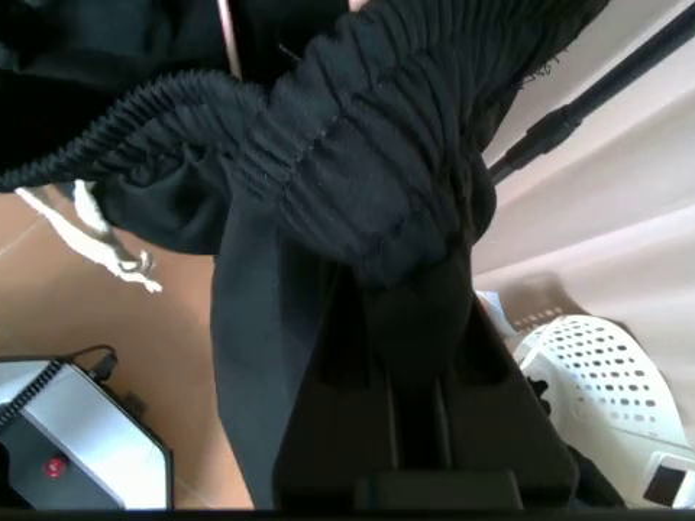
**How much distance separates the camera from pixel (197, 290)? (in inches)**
43.8

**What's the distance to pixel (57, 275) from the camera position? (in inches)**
40.9

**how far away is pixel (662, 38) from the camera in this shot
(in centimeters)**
31.8

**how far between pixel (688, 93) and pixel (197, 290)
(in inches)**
39.1

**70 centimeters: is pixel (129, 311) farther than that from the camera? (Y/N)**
Y

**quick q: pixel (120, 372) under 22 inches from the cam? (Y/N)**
N

